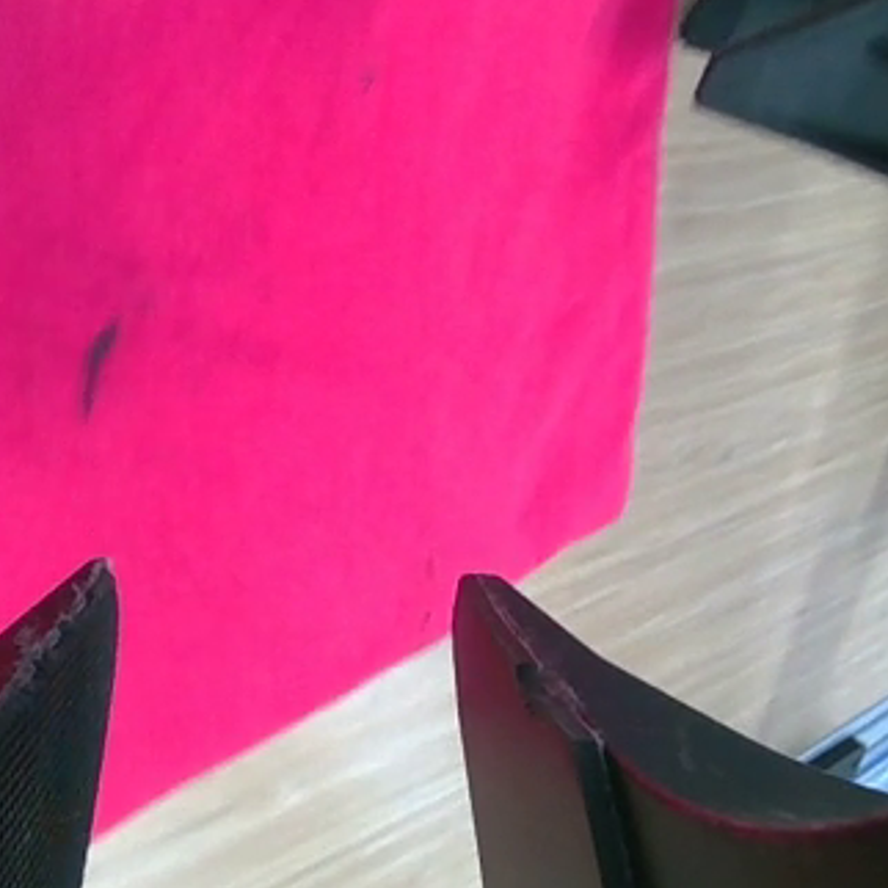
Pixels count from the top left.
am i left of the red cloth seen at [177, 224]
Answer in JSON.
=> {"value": false}
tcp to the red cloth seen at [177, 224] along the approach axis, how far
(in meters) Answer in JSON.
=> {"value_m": 0.083}
